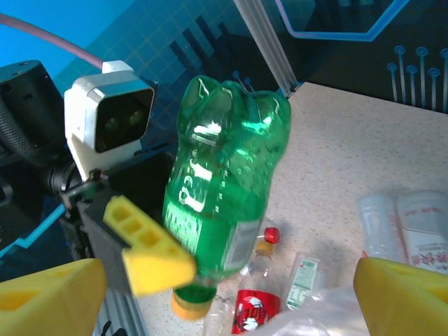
> A rope from the camera is just long enough to reach the red cap at (x=271, y=232). Would it reach the green bottle at (x=234, y=129) too?
Yes.
> If a photographer sorted just the green bottle at (x=234, y=129) and the red cap at (x=271, y=232) into near and far layers, would the red cap at (x=271, y=232) go in the foreground or the background?
The background.
> Cropping in from just one edge, from which edge, bottom or top, would the green bottle at (x=234, y=129) survive longer than the red cap at (x=271, y=232)?
Bottom.
